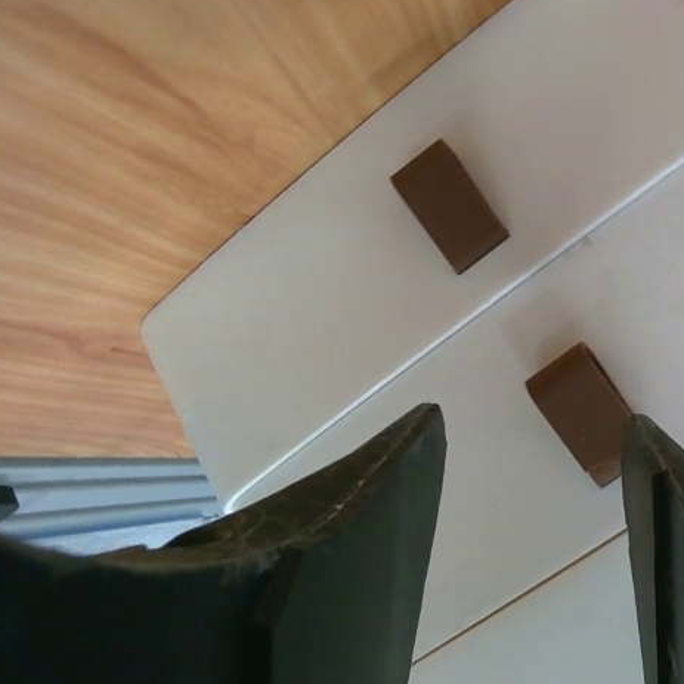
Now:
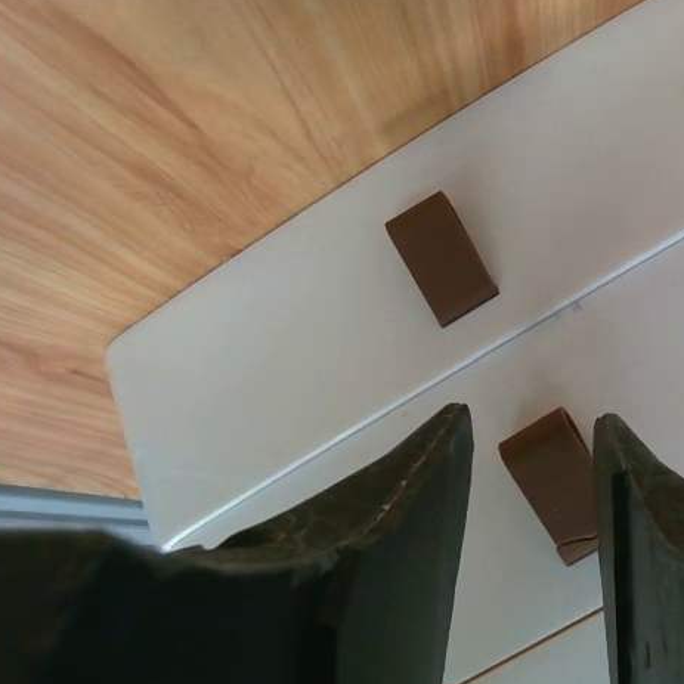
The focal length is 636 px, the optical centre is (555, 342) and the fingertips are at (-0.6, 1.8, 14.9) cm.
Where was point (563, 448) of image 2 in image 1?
[587, 381]
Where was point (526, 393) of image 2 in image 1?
[546, 331]
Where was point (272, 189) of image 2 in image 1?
[274, 154]
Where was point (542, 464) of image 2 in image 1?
[567, 397]
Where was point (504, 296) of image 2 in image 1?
[515, 237]
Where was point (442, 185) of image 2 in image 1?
[441, 132]
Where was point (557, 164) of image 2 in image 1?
[553, 98]
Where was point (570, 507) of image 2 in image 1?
[598, 436]
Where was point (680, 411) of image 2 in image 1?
out of view
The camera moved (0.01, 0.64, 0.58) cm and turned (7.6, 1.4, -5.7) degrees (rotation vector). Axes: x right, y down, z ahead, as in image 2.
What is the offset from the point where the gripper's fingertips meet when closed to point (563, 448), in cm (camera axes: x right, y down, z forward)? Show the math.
Match in image 1: (587, 381)
Lens distortion: small
Without the rotation = (587, 381) rotated by (-7.6, -1.4, 5.7) degrees = (564, 469)
Shift in y = 469 - 448 = 21 px
Pixels from centre = 469 - 342 = 127 px
Depth = (focal length × move down - pixels from centre × move ahead) / shift = (636 × 0.64 - 127 × 0.58) / 21 = (407.04 - 73.66) / 21 = 333.38 / 21 = 15.9 cm
Right of the camera = (x - centre x) × depth / focal length = (563 - 555) × 15.9 / 636 = 0.2 cm
Down from the camera = (y - centre y) × depth / focal length = (448 - 342) × 15.9 / 636 = 2.7 cm
Offset = (right, down, depth) - fingertips = (0.2, 2.7, 15.9) - (-0.6, 1.8, 14.9) = (0.8, 0.9, 1.0) cm
Is that point where the fingertips would close? maybe
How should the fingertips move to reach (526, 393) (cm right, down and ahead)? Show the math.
Match in image 1: (546, 331)
Lens distortion: small
Without the rotation = (546, 331) rotated by (-7.6, -1.4, 5.7) degrees = (527, 414)
Shift in y = 414 - 393 = 21 px
Pixels from centre = 414 - 342 = 72 px
Depth = (focal length × move down - pixels from centre × move ahead) / shift = (636 × 0.64 - 72 × 0.58) / 21 = (407.04 - 41.76) / 21 = 365.28 / 21 = 17.4 cm
Right of the camera = (x - centre x) × depth / focal length = (526 - 555) × 17.4 / 636 = -0.8 cm
Down from the camera = (y - centre y) × depth / focal length = (393 - 342) × 17.4 / 636 = 1.4 cm
Offset = (right, down, depth) - fingertips = (-0.8, 1.4, 17.4) - (-0.6, 1.8, 14.9) = (-0.2, -0.4, 2.5) cm
Is that point where the fingertips would close? no
